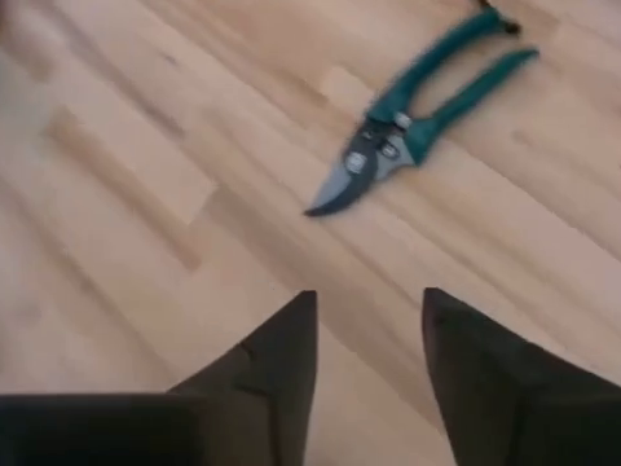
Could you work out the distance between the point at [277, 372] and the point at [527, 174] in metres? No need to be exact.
0.23
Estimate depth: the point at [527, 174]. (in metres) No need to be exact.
0.24
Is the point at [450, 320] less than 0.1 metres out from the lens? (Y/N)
Y
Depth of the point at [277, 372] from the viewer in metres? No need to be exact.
0.06
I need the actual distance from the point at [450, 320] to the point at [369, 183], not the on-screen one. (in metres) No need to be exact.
0.19
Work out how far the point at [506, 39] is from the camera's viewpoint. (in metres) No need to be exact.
0.25
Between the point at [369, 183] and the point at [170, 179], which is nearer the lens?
point at [369, 183]
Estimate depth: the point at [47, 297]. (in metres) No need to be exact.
0.37
